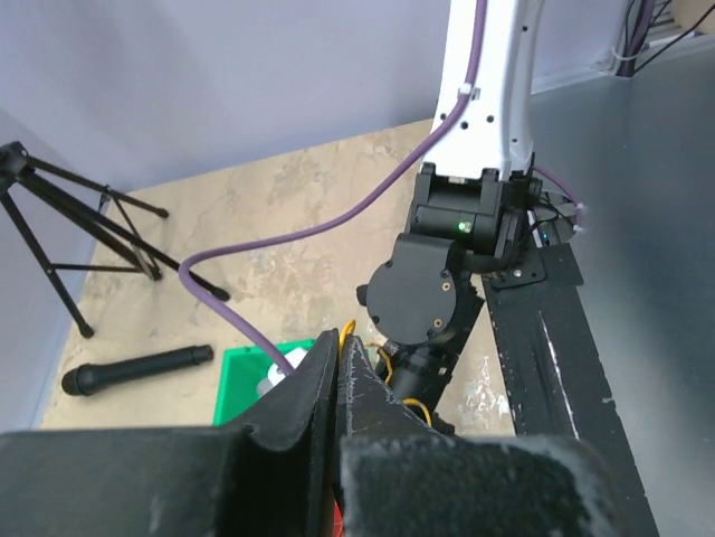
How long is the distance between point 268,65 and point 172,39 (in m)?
0.15

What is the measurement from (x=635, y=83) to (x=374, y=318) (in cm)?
68.4

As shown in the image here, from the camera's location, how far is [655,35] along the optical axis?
720 millimetres

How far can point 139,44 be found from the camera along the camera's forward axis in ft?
2.18

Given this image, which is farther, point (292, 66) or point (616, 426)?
point (292, 66)

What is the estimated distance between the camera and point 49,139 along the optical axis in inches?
32.00

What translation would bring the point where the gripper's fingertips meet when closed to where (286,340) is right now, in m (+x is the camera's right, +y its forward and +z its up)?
(-0.105, 0.484, -0.075)

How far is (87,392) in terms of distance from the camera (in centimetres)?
64.5

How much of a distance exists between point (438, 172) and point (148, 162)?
2.439 feet

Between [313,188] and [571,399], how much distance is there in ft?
1.70

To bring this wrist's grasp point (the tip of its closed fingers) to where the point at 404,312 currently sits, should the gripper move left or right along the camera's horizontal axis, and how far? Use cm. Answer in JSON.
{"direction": "right", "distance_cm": 3.2}

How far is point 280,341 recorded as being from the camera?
0.63 m

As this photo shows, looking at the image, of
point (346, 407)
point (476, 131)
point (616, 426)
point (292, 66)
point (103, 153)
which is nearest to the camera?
point (346, 407)

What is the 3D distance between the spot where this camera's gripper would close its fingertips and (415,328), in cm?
11.4

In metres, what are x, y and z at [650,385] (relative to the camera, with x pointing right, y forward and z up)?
(0.318, 0.478, -0.126)

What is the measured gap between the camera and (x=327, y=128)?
0.81 metres

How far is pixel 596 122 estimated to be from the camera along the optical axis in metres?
0.67

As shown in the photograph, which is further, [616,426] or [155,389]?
[155,389]

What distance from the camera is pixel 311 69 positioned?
71.1cm

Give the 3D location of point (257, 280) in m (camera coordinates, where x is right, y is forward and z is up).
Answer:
(-0.172, 0.699, -0.013)

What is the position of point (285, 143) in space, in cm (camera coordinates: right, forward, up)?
(-15.2, 83.6, 24.6)

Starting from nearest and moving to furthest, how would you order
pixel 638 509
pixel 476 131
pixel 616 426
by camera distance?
pixel 476 131, pixel 638 509, pixel 616 426

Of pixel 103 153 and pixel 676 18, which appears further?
pixel 103 153

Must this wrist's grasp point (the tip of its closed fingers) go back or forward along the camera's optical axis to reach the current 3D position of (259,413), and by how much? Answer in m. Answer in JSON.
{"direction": "back", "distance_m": 0.067}

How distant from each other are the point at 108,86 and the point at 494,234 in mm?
721

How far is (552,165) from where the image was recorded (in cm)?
65.3

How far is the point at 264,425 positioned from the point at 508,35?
30.2 centimetres
